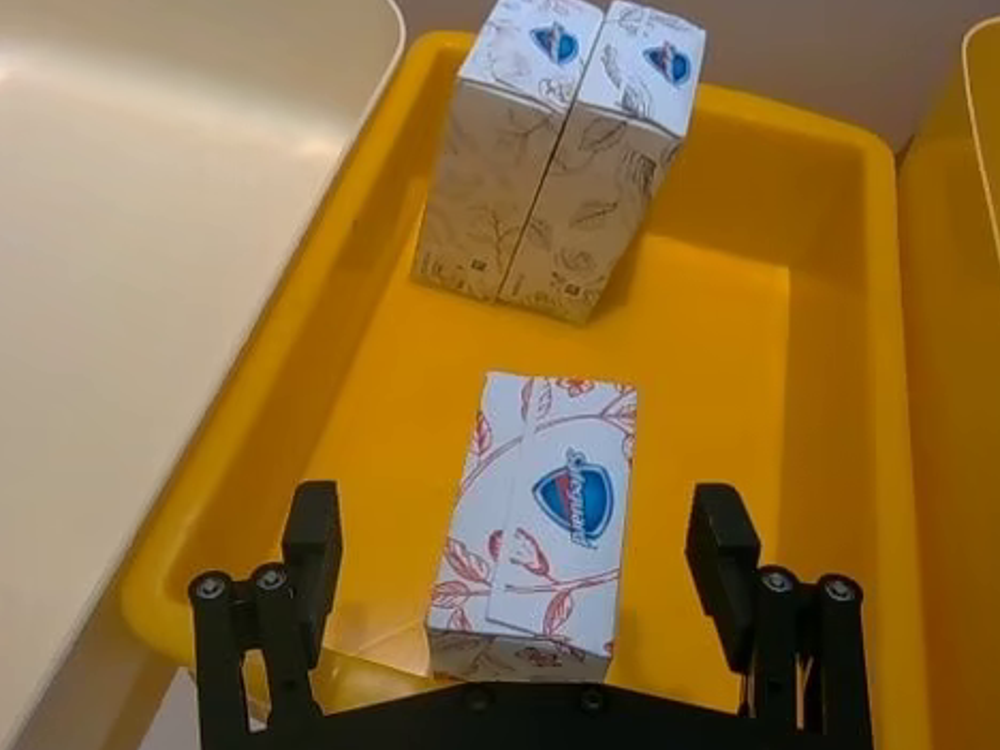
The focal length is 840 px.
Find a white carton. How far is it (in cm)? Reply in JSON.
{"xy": [526, 63], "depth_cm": 25.7}
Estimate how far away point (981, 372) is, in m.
0.20
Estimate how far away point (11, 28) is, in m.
0.39
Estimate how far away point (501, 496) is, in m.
0.17
